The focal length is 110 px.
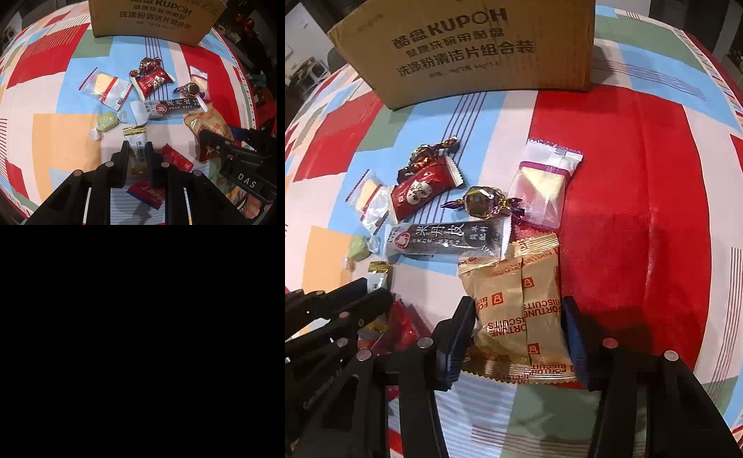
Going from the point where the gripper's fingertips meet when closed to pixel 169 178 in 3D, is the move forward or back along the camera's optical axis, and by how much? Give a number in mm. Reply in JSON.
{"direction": "back", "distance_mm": 67}

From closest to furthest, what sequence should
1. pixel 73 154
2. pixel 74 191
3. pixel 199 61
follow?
pixel 74 191
pixel 73 154
pixel 199 61

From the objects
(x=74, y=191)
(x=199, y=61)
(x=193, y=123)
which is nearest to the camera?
(x=74, y=191)

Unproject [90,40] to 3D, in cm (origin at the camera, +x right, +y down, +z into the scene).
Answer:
(-9.2, -15.3, 15.5)

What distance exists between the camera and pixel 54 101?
4.87 inches

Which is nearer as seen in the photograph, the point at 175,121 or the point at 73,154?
the point at 73,154

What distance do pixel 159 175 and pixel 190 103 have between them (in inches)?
4.14

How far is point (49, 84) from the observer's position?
12.7cm

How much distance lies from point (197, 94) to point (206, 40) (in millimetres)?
266

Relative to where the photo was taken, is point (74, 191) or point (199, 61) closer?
point (74, 191)

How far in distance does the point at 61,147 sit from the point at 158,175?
125mm

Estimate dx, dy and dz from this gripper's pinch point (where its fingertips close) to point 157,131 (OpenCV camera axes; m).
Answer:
(0.027, -0.016, 0.005)

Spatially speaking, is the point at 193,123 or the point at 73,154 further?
the point at 193,123

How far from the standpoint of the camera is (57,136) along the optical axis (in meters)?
0.12

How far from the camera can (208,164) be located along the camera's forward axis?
5.35 inches

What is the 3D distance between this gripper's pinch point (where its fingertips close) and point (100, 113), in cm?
6.1

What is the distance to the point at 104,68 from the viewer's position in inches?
5.70

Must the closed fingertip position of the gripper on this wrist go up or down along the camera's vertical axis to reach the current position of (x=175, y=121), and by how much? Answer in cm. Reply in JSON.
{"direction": "up", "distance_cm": 2.9}

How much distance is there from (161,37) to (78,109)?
20.8 cm

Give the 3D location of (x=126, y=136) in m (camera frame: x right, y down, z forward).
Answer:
(-0.012, 0.022, 0.125)

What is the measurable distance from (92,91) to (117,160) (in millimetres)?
93

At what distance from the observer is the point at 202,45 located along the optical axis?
8.02 inches

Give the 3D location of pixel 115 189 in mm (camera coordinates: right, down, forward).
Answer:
(-28, 92, 113)

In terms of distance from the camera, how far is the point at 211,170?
0.14m

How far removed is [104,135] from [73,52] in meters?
0.17

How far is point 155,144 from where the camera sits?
0.433ft

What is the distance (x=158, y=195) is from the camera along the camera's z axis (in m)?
0.10
